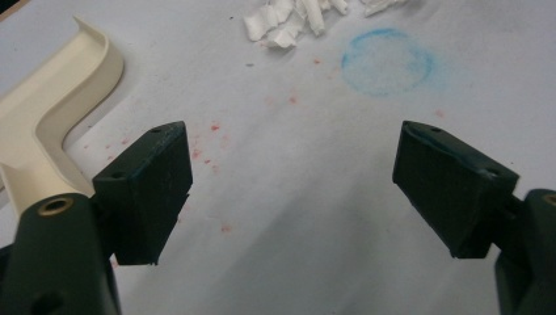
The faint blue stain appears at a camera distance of 14.9 centimeters.
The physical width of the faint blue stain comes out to 4.4 centimeters.
